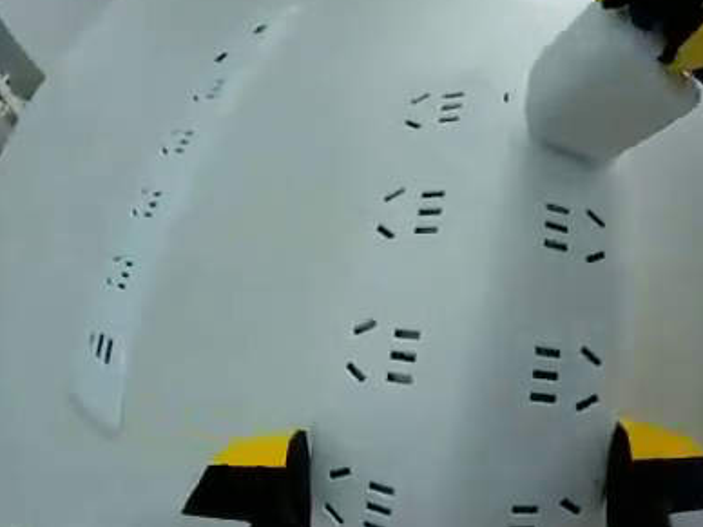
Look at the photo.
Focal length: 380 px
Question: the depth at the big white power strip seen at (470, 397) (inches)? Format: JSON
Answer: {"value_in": 3.8}

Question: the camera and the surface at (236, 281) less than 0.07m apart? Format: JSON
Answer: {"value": false}

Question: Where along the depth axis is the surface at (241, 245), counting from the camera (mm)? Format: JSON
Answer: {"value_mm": 174}

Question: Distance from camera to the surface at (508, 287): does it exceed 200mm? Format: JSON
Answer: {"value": false}

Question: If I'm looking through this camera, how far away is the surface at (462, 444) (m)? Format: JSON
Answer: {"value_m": 0.092}

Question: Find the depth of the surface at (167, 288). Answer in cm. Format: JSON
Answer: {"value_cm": 18.0}

